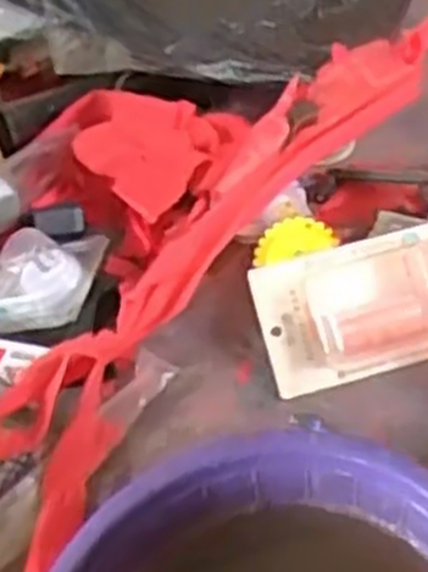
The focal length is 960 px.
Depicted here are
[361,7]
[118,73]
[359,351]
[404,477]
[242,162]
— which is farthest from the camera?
[361,7]

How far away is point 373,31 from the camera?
106.8 cm

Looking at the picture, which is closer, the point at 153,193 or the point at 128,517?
the point at 128,517

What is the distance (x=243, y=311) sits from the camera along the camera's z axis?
0.842 metres

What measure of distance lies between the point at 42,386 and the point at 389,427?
0.883 ft

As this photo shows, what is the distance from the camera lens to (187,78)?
3.094 ft

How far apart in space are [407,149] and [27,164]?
1.241ft

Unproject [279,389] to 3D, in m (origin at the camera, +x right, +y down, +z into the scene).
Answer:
(0.053, 0.083, 0.781)

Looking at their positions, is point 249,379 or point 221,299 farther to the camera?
point 221,299

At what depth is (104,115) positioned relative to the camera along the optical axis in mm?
912

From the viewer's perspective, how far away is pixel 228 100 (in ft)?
3.177

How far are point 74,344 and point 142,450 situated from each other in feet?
0.326

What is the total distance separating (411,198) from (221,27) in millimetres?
270

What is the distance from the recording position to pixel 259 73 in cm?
95.7

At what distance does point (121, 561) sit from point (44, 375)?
0.179 meters

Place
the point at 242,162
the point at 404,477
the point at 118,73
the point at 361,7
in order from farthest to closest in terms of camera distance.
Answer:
the point at 361,7 → the point at 118,73 → the point at 242,162 → the point at 404,477

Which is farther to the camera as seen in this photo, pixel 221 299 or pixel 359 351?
pixel 221 299

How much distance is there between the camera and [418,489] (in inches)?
23.89

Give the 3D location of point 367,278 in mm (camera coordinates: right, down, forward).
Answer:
(126, -6, 781)

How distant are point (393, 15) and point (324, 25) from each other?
10.1 centimetres

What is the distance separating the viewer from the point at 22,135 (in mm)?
960

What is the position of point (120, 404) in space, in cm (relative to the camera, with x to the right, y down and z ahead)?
(-7.5, 9.4, 79.5)

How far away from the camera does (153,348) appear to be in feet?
2.676
